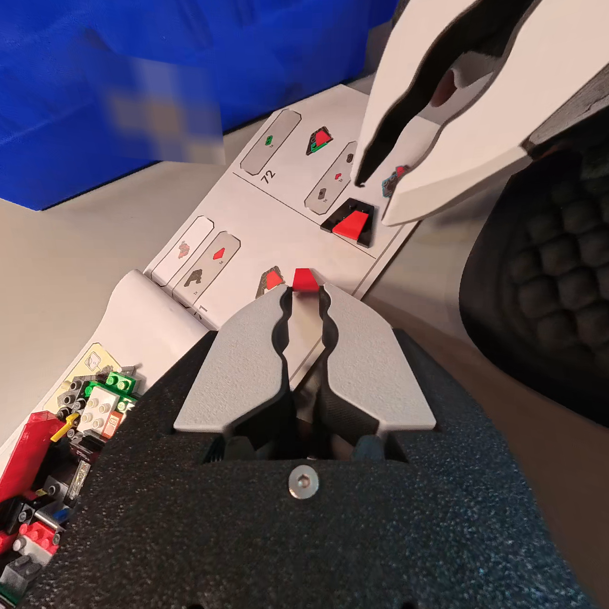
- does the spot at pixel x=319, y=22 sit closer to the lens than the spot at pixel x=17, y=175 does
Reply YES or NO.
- YES
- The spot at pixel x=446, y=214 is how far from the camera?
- The spot at pixel x=446, y=214 lies at roughly 14.7 centimetres from the camera.
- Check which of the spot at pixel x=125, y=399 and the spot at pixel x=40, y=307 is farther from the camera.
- When the spot at pixel x=125, y=399 and the spot at pixel x=40, y=307 are compared by camera distance, the farther is the spot at pixel x=40, y=307.
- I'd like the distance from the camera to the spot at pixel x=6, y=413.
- The image puts the spot at pixel x=6, y=413 at a depth of 17.0 centimetres.
